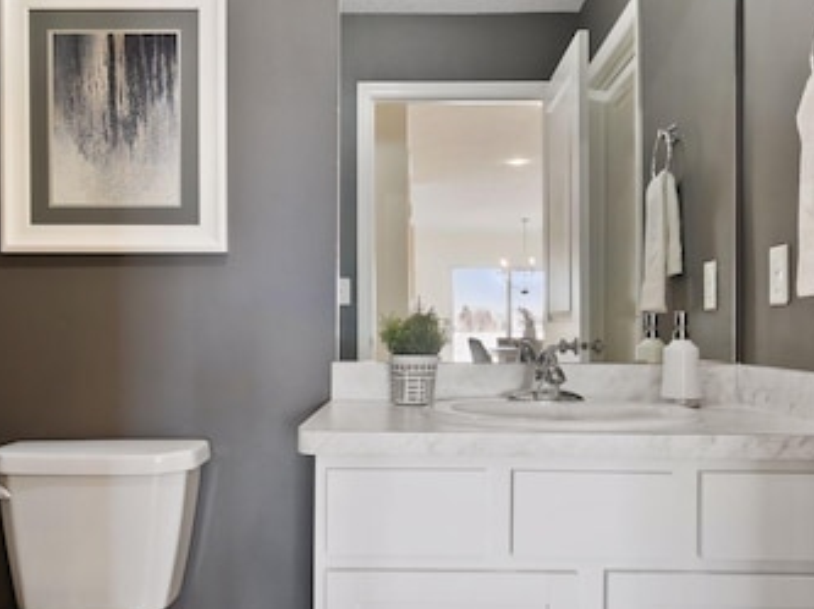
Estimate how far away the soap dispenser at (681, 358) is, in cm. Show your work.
Edge pixels: (681, 310), (681, 405)
True span: about 20.9 cm
Span in the image = 405 - 310 = 95 px
Focal length: about 800 px
Depth = focal length * true span / span in the image = 800 * 20.9 / 95 = 176.0 cm
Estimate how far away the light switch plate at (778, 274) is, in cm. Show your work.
Edge pixels: (779, 243), (779, 306)
True span: about 12.8 cm
Span in the image = 306 - 243 = 63 px
Depth = focal length * true span / span in the image = 800 * 12.8 / 63 = 162.5 cm
